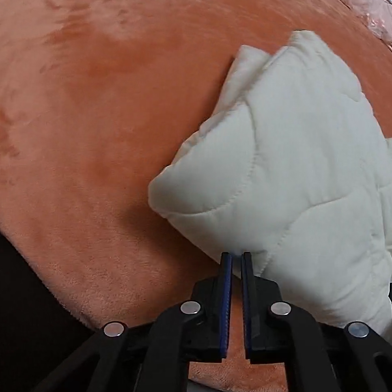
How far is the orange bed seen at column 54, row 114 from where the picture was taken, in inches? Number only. 6.1
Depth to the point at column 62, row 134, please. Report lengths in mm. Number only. 152
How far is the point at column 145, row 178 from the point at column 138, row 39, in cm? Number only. 15.0
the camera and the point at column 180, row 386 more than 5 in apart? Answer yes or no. no
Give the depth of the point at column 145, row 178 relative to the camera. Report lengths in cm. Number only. 16.7
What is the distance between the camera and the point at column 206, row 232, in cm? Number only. 12.2
